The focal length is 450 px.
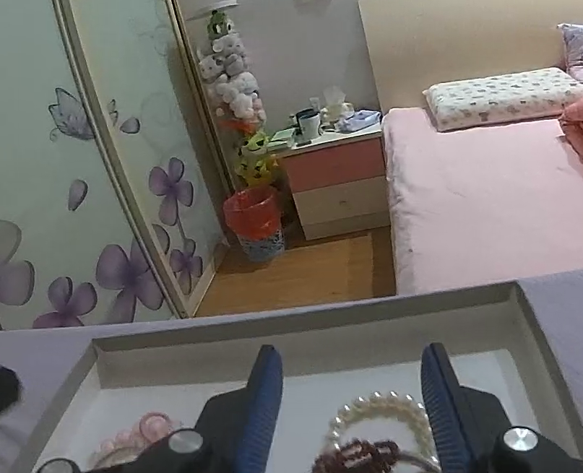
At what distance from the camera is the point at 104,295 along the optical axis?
1.36m

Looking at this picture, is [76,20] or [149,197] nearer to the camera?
[76,20]

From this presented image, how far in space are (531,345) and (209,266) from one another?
1917 mm

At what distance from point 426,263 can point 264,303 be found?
0.96 meters

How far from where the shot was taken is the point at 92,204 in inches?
54.08

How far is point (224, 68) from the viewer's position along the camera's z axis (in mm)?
1929

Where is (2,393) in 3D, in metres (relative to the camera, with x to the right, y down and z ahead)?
(-0.132, 0.067, 0.159)

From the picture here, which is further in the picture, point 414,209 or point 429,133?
point 429,133

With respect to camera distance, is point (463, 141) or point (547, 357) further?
point (463, 141)

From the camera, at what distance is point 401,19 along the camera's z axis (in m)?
1.80

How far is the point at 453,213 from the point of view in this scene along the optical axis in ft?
3.42

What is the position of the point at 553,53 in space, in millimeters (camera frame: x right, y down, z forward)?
(1187, -873, 1677)

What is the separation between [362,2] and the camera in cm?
182.9

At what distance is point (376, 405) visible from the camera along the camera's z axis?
23.5 cm

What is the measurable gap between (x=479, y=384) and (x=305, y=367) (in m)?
0.11

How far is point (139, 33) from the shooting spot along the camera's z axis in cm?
169.6

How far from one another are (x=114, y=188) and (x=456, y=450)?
1592 mm

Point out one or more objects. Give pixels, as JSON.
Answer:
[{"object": "pearl bracelet", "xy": [376, 411]}]
